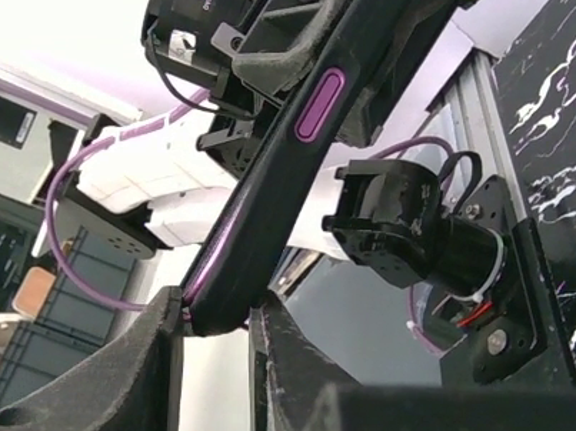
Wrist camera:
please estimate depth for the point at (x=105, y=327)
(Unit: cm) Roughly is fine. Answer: Looks like 245 cm.
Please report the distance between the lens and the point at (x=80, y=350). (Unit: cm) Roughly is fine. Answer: Around 234 cm.
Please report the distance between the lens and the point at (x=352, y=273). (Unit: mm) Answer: Close to 829 mm.
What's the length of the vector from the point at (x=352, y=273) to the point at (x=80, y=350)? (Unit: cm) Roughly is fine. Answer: Looks like 181 cm.
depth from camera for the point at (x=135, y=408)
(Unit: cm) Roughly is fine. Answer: Estimated at 9 cm.
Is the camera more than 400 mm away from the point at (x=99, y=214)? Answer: Yes
